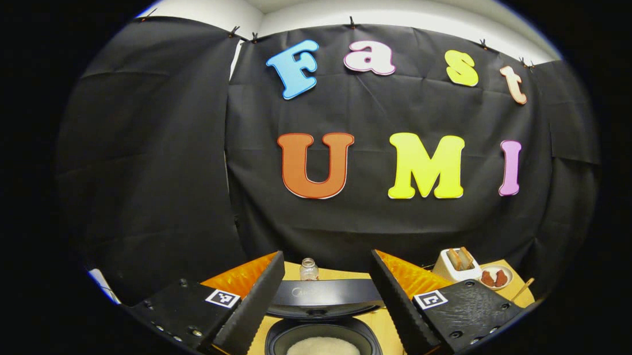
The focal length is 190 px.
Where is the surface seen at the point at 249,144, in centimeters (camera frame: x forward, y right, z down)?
(77.2, -30.0, -16.5)

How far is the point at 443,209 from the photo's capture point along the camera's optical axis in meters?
0.608

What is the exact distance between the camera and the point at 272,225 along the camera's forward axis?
79.6cm

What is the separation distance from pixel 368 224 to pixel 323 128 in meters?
0.473

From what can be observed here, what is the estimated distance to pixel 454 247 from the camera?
0.594 meters

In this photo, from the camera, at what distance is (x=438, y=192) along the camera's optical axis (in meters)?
0.612

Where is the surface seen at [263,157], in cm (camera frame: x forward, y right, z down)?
(77.7, -23.3, -10.0)

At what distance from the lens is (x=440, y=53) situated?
49.1cm

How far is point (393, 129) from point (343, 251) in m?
0.607

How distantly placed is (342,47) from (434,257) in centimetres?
115.9

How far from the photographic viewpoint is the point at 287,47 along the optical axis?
2.222ft

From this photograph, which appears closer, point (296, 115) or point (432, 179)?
point (432, 179)

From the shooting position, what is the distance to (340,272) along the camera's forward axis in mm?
644

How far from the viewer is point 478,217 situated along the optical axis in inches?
21.30

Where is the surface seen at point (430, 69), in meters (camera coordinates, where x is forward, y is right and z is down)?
(0.536, 0.471, -0.526)

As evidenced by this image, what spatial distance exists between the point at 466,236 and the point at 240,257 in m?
1.109

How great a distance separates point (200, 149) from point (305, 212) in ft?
1.782

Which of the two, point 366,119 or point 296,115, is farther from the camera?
point 296,115

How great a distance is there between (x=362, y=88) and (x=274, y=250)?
0.929 meters

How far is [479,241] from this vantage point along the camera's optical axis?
1.787ft
